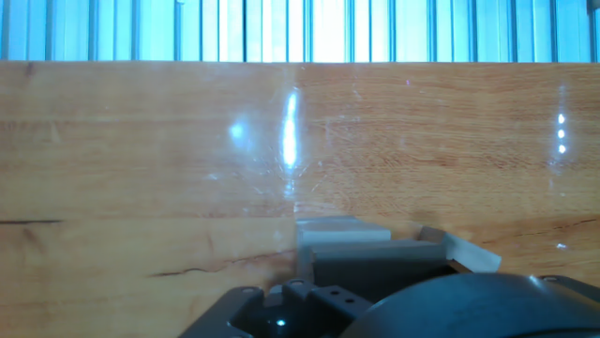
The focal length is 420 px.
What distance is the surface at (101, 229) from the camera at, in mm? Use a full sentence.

The z-distance from the camera to the surface at (101, 229) is 439 millimeters.

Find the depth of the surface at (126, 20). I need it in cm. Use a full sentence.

Looking through the camera, the surface at (126, 20) is about 45.3 centimeters away.

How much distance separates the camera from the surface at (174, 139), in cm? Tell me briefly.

The surface at (174, 139) is at a depth of 44.6 centimeters.

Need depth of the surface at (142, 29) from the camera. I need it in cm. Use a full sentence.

From the lens, the surface at (142, 29) is about 45.4 centimeters away.

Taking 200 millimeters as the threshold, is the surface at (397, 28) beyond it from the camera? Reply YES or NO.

YES.

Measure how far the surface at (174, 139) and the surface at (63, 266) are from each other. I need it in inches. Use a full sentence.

In the real scene, the surface at (174, 139) and the surface at (63, 266) are separated by 6.7 inches, point to point.

